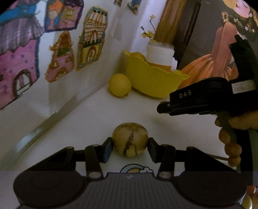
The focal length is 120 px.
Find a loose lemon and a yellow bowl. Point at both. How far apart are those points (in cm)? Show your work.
Loose lemon: at (119, 84), depth ≈ 27.2 cm
Yellow bowl: at (155, 80), depth ≈ 29.3 cm
Offset across the image ≈ 8.9 cm
Depth offset = 29.3 − 27.2 = 2.1 cm
Distance = √(offset across the image² + depth offset²) = √(8.9² + 2.1²) = 9.1 cm
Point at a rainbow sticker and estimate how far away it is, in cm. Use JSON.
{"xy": [135, 167], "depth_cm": 15.0}
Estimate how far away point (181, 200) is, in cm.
3.6
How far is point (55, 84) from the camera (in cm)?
12.0
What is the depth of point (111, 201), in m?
0.04
